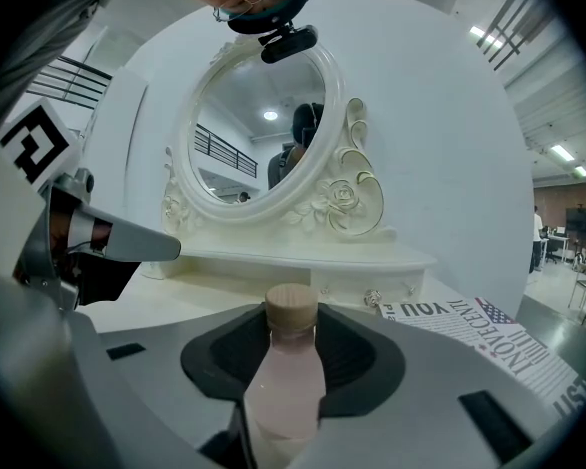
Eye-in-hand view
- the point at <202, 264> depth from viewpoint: 0.39 metres
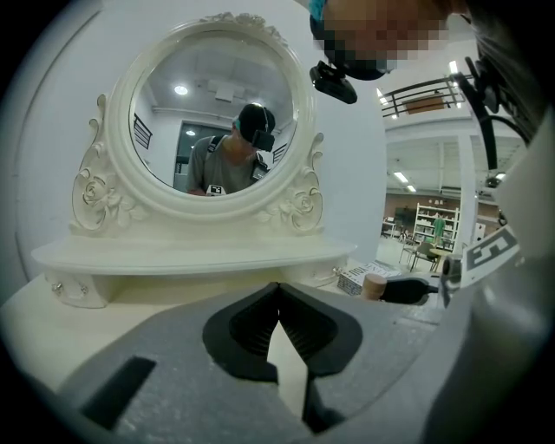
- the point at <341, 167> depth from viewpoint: 0.45 metres
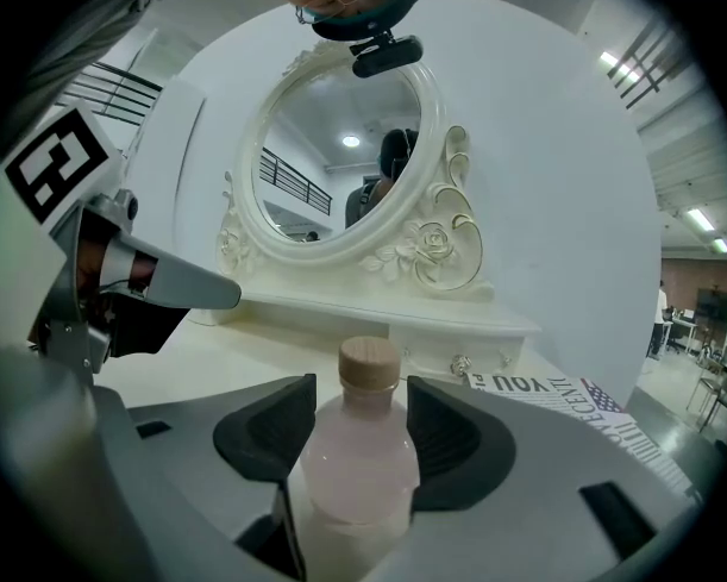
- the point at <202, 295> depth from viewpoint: 0.10 metres
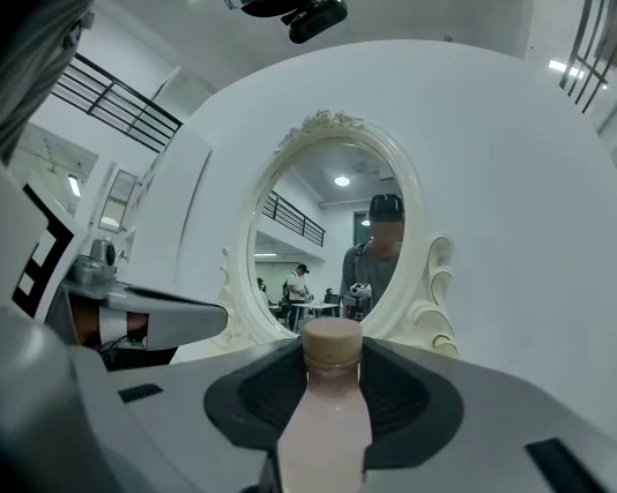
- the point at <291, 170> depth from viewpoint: 0.55 metres
